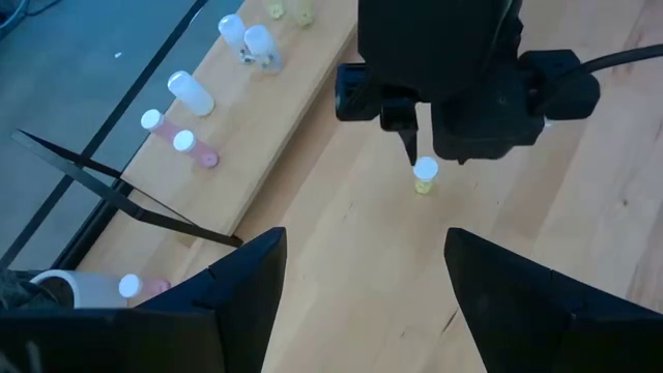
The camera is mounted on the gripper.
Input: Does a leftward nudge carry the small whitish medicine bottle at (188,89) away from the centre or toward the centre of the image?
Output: Away from the centre
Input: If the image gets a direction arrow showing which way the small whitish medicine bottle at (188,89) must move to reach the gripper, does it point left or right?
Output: Right
